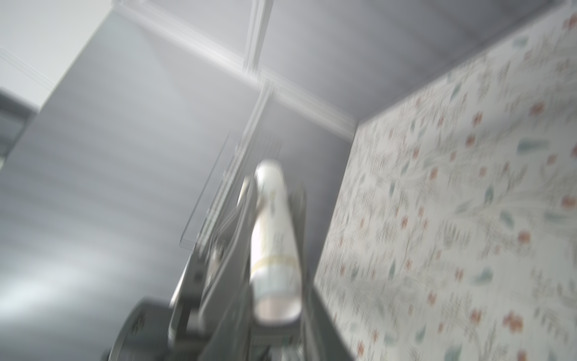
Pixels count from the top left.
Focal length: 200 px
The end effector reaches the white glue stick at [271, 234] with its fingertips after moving 0 cm to the left, 2 cm up and 2 cm forward.
